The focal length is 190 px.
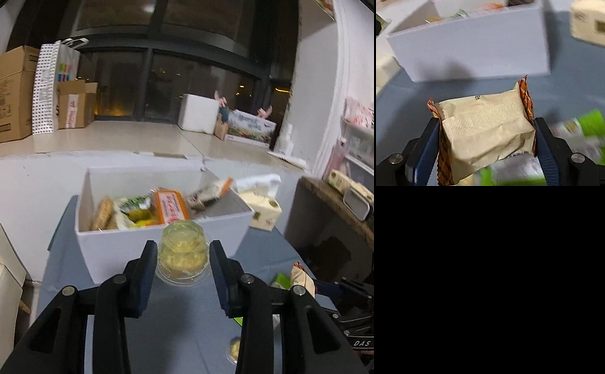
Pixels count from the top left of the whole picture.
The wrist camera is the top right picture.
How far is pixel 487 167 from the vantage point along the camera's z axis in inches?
8.23

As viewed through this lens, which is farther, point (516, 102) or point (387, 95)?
point (387, 95)

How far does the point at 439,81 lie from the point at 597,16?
1.063ft

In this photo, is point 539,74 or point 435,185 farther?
point 539,74

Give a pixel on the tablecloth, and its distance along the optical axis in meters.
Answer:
[595,82], 0.259 meters

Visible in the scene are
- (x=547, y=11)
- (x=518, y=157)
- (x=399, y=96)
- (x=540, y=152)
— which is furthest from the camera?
(x=547, y=11)

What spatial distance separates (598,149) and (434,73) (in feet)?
0.993

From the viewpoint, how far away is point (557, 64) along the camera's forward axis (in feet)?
1.017

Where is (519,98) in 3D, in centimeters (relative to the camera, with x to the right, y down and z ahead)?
(2.1, 0.4, 13.6)

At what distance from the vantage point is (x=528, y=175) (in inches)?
7.13

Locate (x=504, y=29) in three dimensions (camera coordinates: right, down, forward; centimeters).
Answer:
(2.0, -8.9, 25.4)

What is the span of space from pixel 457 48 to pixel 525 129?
215 millimetres

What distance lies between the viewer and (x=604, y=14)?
10.34 inches

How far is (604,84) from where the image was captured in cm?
25.0

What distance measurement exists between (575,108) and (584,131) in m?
0.054

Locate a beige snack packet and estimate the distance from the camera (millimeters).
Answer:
[488, 134], 118 millimeters

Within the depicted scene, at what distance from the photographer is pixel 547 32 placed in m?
0.390

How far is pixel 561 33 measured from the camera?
37.4 cm

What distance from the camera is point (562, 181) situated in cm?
6.6
